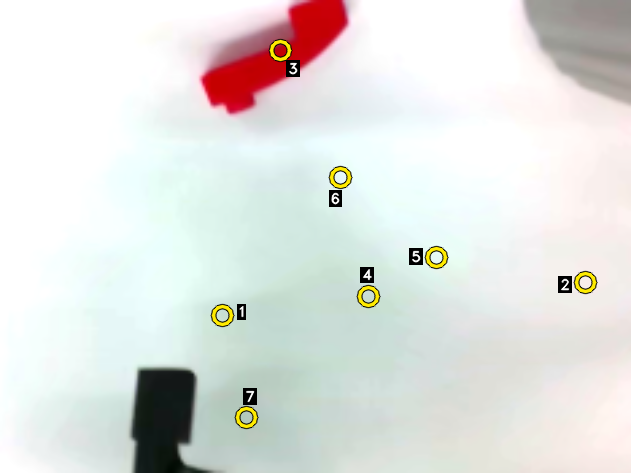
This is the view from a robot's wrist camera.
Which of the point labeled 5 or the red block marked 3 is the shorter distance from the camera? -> The red block marked 3.
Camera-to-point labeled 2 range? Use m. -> ~0.247 m.
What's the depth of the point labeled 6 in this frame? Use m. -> ~0.232 m.
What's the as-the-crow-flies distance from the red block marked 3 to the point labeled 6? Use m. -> ~0.047 m.
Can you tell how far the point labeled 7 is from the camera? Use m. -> ~0.254 m.
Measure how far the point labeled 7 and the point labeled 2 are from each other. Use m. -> ~0.129 m.
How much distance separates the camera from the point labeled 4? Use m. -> ~0.244 m.
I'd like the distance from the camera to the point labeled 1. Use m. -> ~0.243 m.
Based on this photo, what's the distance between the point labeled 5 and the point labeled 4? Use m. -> ~0.027 m.
